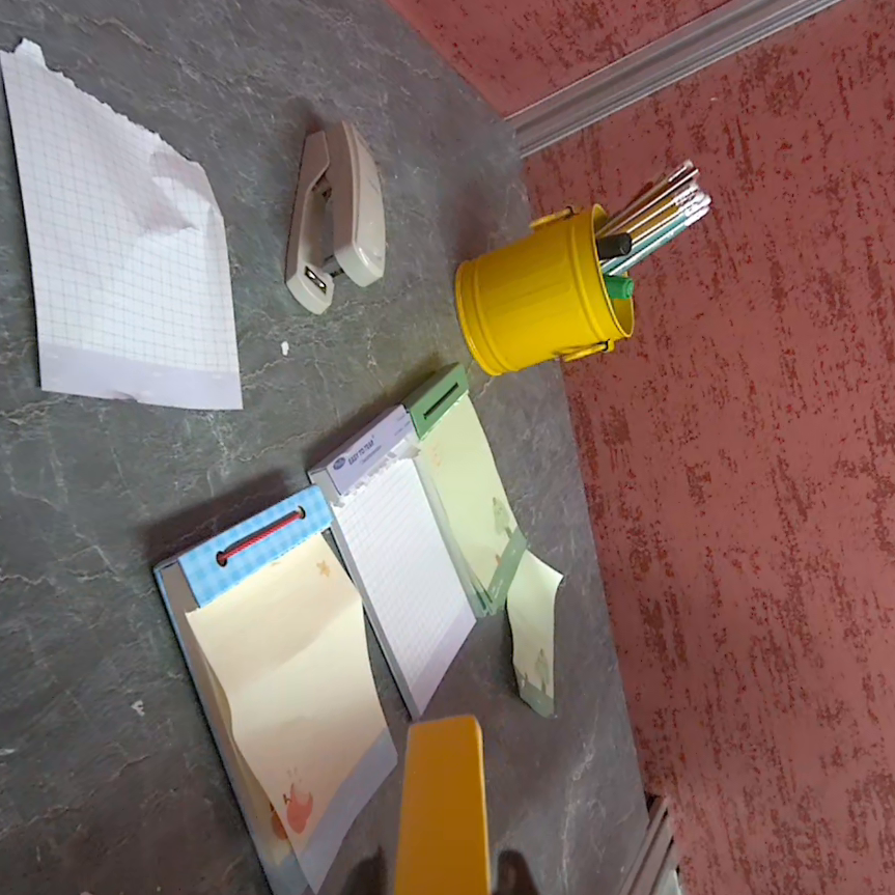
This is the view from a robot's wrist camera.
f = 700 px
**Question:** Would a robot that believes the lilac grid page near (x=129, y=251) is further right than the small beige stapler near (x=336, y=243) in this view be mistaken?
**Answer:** yes

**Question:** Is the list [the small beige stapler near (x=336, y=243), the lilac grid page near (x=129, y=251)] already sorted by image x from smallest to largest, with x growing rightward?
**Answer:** no

